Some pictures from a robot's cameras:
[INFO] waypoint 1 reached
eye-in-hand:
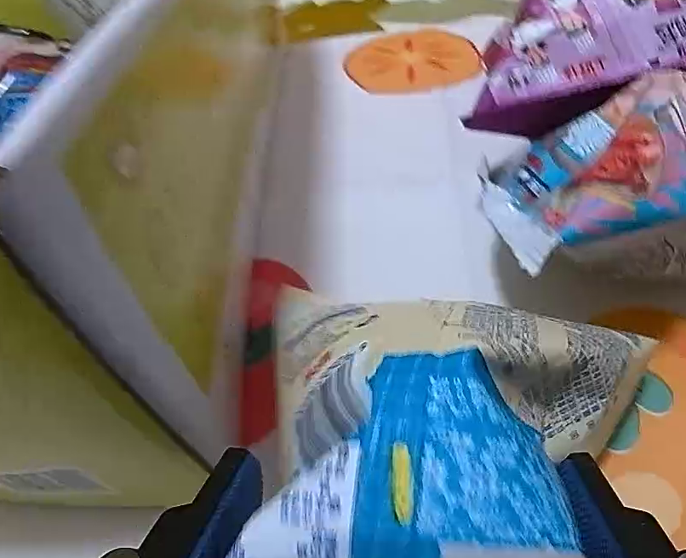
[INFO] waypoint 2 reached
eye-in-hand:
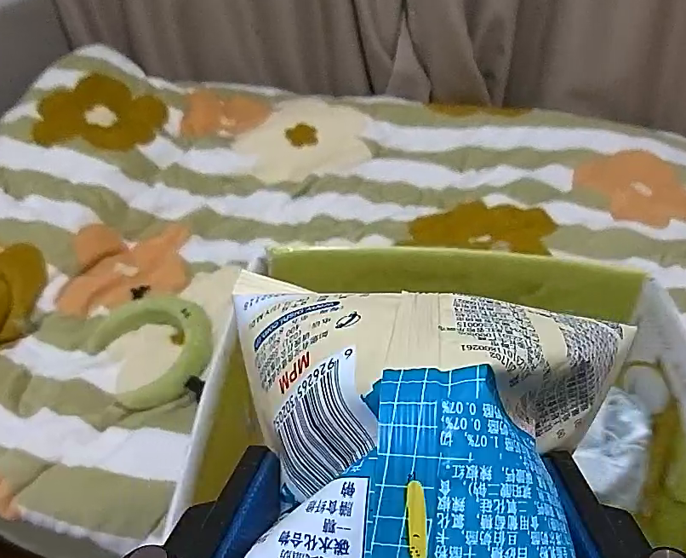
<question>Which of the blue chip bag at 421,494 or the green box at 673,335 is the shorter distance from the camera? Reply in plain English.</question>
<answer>That would be the blue chip bag.</answer>
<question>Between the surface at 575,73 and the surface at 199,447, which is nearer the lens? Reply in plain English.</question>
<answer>It looks like the surface at 199,447 is nearer.</answer>
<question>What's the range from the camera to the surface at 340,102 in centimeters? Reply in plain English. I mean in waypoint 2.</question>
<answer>Maybe 110.5 cm.</answer>
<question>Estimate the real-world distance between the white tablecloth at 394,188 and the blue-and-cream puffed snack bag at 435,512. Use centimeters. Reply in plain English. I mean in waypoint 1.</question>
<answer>It comes to 16.3 cm.</answer>
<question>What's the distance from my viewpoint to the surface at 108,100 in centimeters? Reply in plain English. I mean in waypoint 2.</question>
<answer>The surface at 108,100 sits about 102.5 cm away.</answer>
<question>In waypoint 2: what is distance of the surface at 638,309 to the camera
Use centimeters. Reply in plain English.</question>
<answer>30.2 cm, roughly.</answer>
